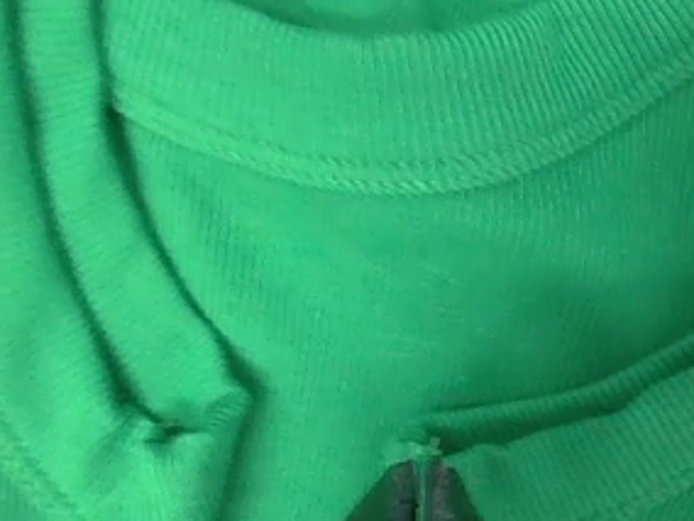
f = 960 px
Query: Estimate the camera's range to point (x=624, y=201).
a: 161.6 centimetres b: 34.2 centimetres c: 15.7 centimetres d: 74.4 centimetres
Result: c
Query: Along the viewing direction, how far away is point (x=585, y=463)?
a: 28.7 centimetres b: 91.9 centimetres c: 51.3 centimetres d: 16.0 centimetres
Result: d
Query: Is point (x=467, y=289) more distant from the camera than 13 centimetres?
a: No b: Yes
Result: b
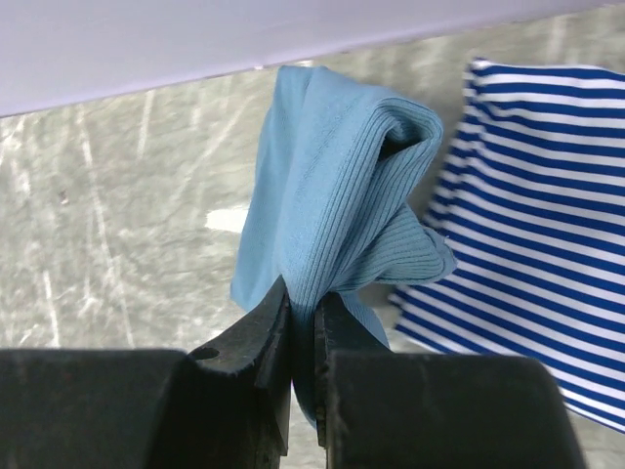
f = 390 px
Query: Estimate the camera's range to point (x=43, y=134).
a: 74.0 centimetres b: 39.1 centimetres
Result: b
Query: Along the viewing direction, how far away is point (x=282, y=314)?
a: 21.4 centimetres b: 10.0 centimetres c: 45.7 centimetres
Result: b
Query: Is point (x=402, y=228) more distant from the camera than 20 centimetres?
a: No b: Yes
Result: a
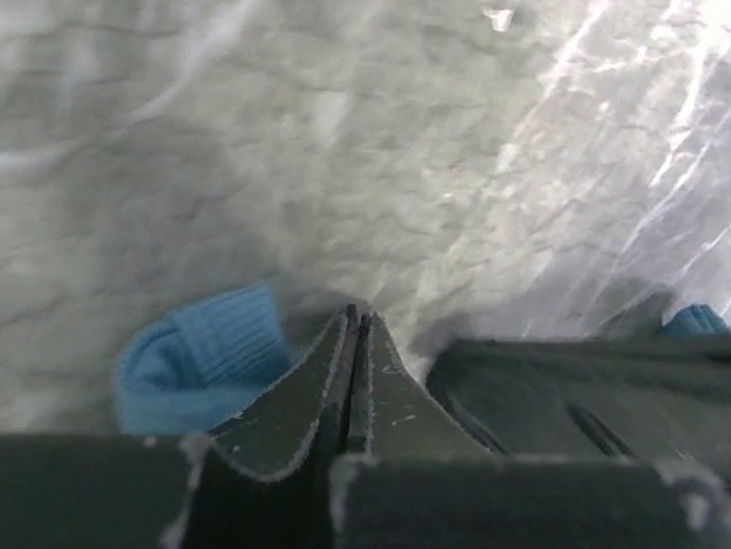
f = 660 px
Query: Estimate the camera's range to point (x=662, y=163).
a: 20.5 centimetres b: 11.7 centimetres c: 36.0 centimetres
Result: a
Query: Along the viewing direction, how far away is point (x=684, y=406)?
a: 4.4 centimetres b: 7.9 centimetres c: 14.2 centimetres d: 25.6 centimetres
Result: c
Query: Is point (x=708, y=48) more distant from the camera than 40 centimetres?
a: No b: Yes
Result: a
